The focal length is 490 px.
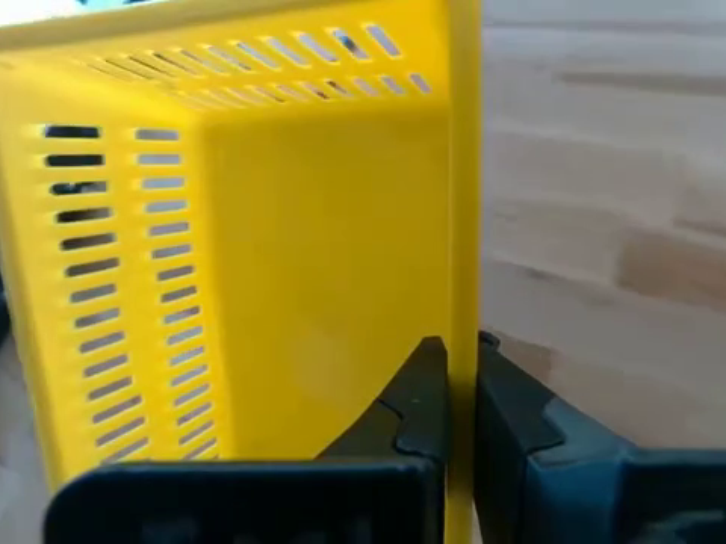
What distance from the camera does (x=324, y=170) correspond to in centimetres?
16.4

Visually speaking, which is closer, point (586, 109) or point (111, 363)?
point (111, 363)

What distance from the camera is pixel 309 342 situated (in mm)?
174

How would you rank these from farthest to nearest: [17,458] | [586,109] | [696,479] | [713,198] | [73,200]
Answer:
[17,458], [586,109], [713,198], [73,200], [696,479]

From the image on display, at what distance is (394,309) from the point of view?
164 mm

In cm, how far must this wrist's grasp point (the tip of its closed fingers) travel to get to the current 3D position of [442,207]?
6.2

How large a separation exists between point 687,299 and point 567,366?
0.073m

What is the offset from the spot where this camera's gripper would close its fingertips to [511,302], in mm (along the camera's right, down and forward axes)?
(71, 0, 183)

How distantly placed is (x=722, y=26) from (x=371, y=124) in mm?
286

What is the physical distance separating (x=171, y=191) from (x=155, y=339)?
0.048 meters

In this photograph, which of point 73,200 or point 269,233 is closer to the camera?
point 73,200

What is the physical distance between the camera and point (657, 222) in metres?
0.271

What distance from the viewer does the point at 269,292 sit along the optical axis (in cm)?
17.5

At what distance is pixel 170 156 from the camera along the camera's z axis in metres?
0.165

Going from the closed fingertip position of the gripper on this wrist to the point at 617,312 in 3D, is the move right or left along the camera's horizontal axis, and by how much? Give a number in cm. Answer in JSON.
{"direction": "right", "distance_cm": 12.3}

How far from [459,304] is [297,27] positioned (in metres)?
0.073

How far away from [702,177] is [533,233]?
3.97 inches

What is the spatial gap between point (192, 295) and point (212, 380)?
0.032 meters

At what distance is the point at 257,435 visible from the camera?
185 millimetres

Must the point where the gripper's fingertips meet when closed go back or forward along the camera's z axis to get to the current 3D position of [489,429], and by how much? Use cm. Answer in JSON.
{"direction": "back", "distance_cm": 3.3}

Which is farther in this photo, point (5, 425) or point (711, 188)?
point (5, 425)

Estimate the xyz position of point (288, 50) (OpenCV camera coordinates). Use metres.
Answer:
(-0.019, -0.056, 0.126)

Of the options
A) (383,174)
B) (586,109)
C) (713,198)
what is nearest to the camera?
(383,174)

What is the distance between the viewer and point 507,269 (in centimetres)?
29.9

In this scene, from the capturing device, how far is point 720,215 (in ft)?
0.846

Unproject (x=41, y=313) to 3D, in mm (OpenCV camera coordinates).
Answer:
(-83, 11, 134)

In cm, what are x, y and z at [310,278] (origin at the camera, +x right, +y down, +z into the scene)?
(-1.7, 0.2, 17.0)
